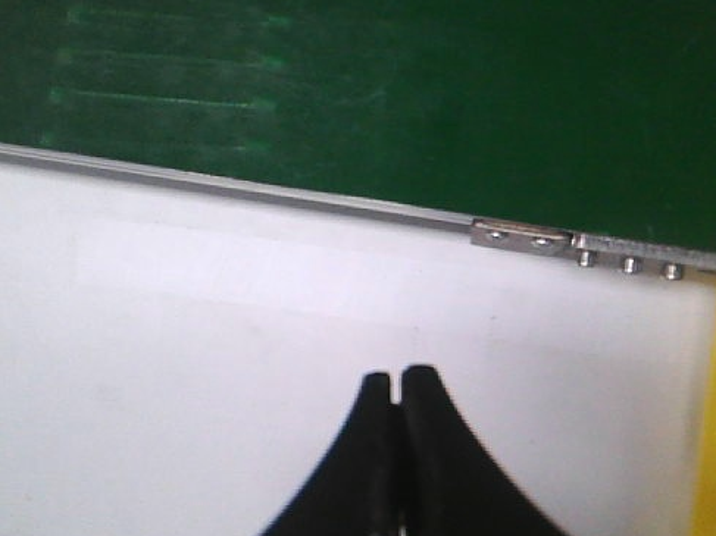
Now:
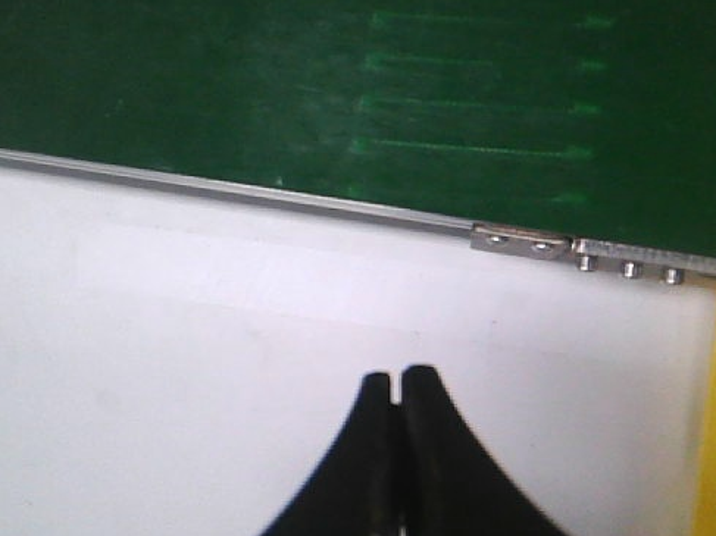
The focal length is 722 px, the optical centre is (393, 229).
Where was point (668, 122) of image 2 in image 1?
[667, 117]
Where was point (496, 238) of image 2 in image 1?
[496, 234]
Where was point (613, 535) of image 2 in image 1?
[612, 532]
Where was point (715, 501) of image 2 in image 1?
[714, 498]
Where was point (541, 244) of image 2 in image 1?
[541, 240]
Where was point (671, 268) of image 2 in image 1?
[671, 263]
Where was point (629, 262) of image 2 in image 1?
[630, 257]
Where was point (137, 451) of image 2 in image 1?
[136, 447]
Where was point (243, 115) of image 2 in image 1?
[241, 109]
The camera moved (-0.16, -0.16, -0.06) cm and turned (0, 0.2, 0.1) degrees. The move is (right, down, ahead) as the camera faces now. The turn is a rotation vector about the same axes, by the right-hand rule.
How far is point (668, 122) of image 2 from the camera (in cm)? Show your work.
Same point in image 1: (667, 117)
Lens distortion: small
With the camera's turn undone = (667, 117) rotated by (0, -0.2, -0.1) degrees = (664, 117)
Shift in y = 117 - 122 = -5 px, too small to triangulate
Estimated depth ≈ 23.8 cm
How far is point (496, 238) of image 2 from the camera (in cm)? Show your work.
Same point in image 1: (496, 234)
Lens distortion: small
With the camera's turn undone = (496, 234) rotated by (0, -0.2, -0.1) degrees = (493, 234)
Shift in y = 234 - 238 = -4 px, too small to triangulate
Estimated depth ≈ 24.7 cm
